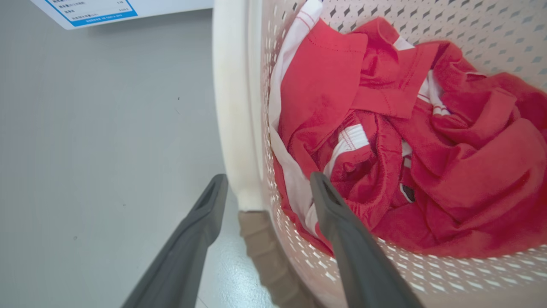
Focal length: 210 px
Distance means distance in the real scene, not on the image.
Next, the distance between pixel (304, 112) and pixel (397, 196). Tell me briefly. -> About 117mm.
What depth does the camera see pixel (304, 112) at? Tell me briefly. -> It's roughly 166mm from the lens.
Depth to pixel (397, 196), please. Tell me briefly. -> Close to 191mm.
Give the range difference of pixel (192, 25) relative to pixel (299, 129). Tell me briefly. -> by 40mm
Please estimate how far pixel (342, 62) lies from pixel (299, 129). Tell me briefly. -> 63mm or so.
